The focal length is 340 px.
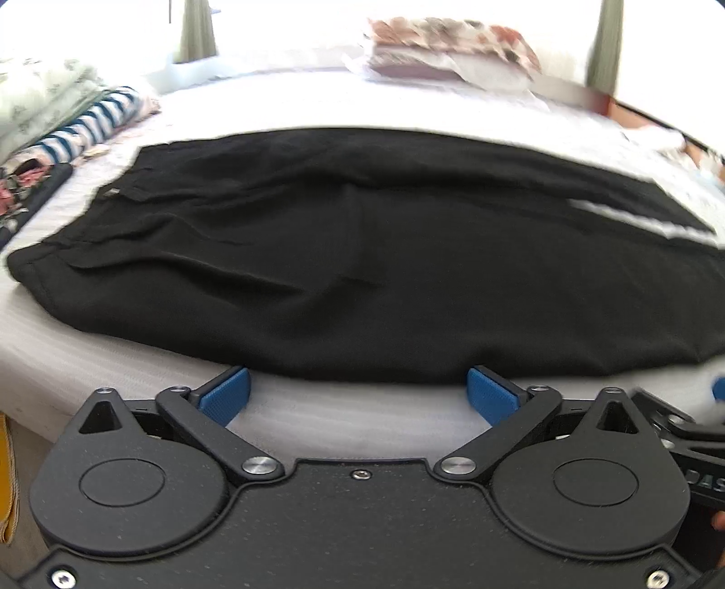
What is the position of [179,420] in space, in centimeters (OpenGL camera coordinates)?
(-4.6, -3.5, -7.2)

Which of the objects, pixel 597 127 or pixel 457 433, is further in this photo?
pixel 597 127

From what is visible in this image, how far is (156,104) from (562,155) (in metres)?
1.12

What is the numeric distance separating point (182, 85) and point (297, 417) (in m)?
2.02

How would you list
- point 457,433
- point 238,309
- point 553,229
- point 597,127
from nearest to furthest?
point 457,433, point 238,309, point 553,229, point 597,127

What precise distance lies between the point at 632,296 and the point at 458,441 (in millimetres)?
194

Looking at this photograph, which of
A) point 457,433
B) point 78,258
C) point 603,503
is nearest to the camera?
point 603,503

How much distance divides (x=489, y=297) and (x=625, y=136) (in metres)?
1.27

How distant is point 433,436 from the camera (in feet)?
0.43

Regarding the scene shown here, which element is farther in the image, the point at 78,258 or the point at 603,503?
the point at 78,258

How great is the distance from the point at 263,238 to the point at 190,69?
74.43 inches

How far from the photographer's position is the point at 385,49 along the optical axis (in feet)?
3.44

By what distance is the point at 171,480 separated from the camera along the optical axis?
4.8 centimetres

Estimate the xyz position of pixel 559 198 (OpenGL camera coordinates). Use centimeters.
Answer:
(23.1, 10.0, -33.7)

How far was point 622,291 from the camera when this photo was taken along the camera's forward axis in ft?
0.68

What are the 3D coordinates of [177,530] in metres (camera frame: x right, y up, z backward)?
(-0.029, -0.039, -0.037)

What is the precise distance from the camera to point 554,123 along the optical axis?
0.80m

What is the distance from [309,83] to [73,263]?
112.6 centimetres

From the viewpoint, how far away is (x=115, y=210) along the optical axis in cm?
25.6

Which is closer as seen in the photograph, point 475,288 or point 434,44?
point 475,288

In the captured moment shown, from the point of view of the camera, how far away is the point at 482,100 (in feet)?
3.08

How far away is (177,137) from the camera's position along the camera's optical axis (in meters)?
0.53

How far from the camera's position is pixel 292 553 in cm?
3.7
